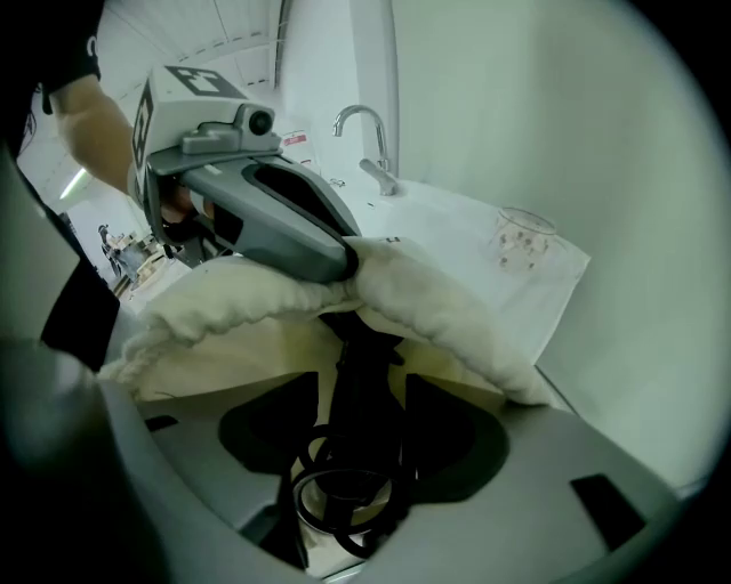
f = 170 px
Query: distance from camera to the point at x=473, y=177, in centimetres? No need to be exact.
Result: Roughly 41 centimetres
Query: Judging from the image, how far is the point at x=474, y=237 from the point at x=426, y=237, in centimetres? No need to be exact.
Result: Roughly 9 centimetres
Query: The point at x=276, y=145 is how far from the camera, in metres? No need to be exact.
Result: Roughly 0.10 metres
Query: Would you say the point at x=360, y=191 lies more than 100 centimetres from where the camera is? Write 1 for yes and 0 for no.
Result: 0
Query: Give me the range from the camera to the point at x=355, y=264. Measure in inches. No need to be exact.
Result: Roughly 4 inches
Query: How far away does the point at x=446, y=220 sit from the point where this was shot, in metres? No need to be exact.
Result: Roughly 0.35 metres
